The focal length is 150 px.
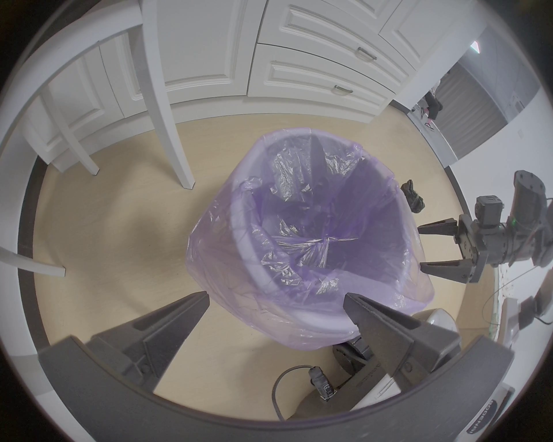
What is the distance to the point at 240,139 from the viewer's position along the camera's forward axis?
442mm

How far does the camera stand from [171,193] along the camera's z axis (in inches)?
13.05

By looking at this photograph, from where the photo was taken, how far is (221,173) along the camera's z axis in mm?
386

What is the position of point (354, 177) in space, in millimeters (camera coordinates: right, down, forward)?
(124, -71, 217)

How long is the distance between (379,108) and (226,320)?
1.158 m

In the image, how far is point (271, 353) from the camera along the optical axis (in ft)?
0.889

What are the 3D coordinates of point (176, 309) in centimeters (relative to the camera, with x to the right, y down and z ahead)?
(-5.1, 4.5, 6.1)

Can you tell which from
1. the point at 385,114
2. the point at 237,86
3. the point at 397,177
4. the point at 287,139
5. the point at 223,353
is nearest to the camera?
the point at 287,139

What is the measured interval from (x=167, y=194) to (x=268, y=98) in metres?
0.469

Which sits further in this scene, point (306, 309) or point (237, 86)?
point (237, 86)

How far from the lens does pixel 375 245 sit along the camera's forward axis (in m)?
0.203

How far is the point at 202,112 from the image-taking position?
0.408 m

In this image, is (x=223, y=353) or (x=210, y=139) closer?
(x=223, y=353)

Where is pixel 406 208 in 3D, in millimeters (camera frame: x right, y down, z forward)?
(186, -19, 171)

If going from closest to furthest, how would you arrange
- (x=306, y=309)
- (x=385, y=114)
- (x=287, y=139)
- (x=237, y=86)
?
(x=306, y=309)
(x=287, y=139)
(x=237, y=86)
(x=385, y=114)

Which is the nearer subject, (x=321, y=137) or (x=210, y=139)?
(x=321, y=137)

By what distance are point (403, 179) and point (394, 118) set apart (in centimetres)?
107.4

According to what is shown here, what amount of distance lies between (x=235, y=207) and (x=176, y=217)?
0.953 feet

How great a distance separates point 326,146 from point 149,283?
1.427 ft

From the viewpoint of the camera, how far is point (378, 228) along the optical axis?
0.675 ft

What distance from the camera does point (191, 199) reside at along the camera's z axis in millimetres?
342

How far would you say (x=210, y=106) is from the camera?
0.398 metres

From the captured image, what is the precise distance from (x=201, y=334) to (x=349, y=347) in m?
0.318
